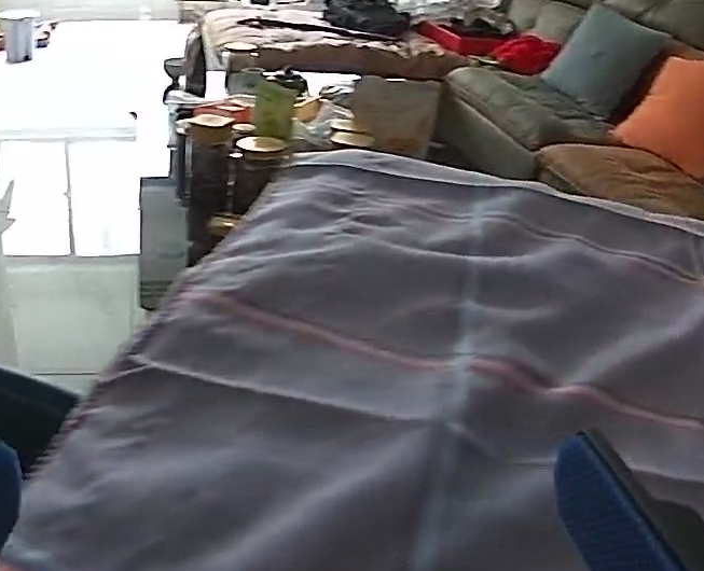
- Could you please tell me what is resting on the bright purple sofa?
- The sofa isn't bright purple but a muted grey-green and brown, and there are cushions resting on it.
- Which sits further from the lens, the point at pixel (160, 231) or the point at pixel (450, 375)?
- Probably the point at pixel (160, 231).
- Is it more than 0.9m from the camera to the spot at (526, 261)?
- no
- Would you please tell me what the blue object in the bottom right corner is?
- It is one of the gripper's fingers.
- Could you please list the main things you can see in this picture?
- Cloth, sofa, cushions, jars, tiled floor, blue gripper fingers
